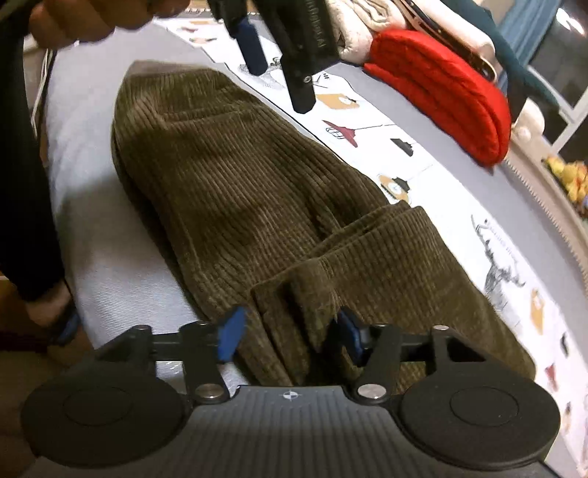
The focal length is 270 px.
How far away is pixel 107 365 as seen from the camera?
5.8cm

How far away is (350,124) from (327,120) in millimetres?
51

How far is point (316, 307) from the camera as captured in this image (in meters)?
0.138

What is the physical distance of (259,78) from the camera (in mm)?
433

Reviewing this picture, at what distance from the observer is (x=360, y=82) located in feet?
2.141

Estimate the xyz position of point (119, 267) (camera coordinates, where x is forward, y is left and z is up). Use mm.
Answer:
(185, 134, -17)

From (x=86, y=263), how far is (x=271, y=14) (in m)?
0.220

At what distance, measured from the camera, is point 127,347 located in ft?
0.245

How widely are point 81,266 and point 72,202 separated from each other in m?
0.074

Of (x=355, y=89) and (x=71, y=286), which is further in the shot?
(x=355, y=89)

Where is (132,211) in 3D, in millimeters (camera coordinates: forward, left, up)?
(215, 142, 31)

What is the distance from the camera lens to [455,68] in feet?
1.966

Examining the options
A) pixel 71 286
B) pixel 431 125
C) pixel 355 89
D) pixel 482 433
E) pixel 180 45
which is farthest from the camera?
pixel 431 125

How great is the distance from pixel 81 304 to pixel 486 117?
38.54 inches

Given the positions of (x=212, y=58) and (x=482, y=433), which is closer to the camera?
(x=482, y=433)

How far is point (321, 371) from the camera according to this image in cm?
14.0

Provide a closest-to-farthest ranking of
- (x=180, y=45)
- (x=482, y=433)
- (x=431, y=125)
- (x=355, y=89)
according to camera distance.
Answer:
(x=482, y=433)
(x=180, y=45)
(x=355, y=89)
(x=431, y=125)

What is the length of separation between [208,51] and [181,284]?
1.679 ft

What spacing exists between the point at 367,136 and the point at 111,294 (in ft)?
1.430

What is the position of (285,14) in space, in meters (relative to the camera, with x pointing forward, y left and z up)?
(0.109, 0.003, 0.124)

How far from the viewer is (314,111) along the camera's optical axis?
1.374 feet

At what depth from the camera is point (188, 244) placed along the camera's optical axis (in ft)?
0.636
